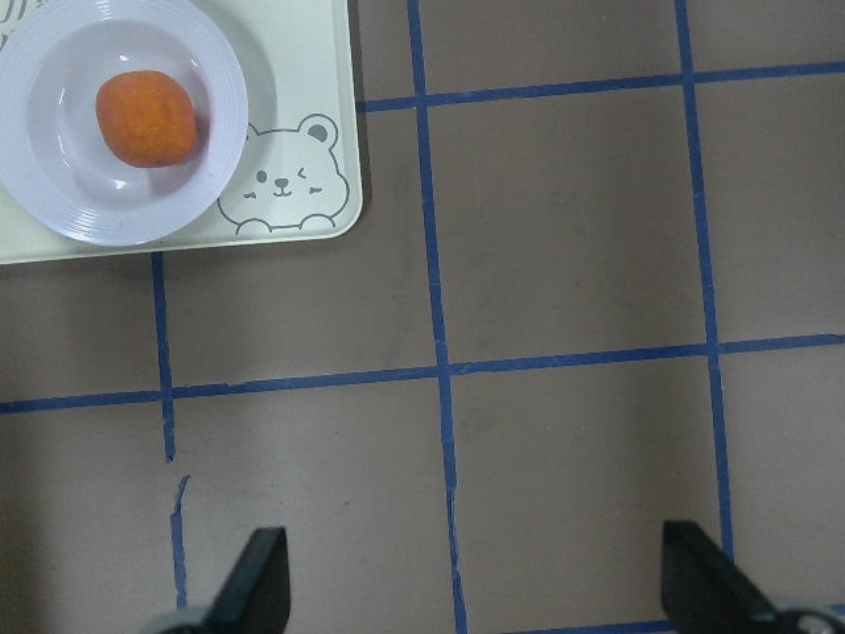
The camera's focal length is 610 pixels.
What's the minimum gripper opening that fits around the orange at (145, 111)? Report lengths in inches.

2.8

